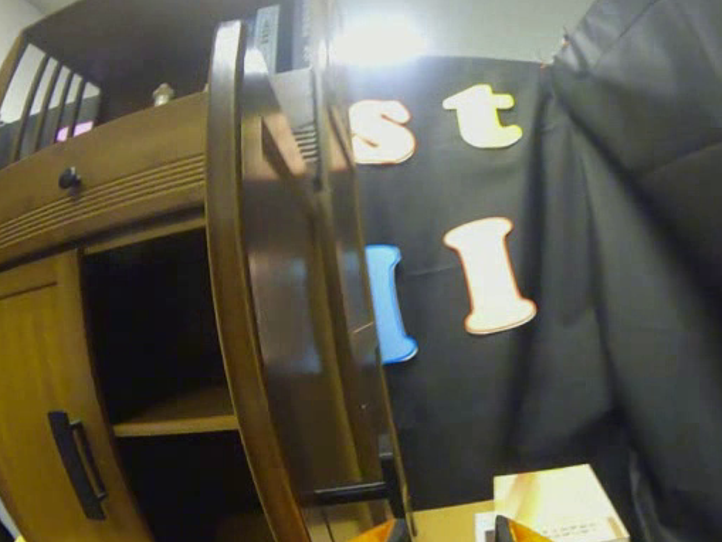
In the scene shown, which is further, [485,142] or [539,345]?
[485,142]

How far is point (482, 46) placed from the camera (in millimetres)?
1366

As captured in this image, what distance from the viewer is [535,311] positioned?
108.0 centimetres

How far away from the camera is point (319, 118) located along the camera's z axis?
430 millimetres

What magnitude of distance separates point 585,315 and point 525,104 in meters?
0.77

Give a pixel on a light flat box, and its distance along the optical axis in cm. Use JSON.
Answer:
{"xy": [563, 512], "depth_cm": 49.7}

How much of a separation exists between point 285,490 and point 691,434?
0.88 m

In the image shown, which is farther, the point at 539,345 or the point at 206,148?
the point at 539,345

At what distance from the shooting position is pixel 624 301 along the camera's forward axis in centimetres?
88.2

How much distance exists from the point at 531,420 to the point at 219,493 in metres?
0.76

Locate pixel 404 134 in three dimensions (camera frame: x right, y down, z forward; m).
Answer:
(0.111, -0.452, 1.267)

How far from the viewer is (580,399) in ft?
3.17

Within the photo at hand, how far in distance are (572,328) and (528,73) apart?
3.168 feet

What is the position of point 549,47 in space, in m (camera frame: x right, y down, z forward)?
(0.610, -0.939, 1.356)

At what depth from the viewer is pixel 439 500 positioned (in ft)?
3.29

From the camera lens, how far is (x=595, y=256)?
101.5 cm

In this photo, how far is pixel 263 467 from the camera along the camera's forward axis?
0.399ft

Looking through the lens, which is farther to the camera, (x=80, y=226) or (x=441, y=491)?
(x=441, y=491)
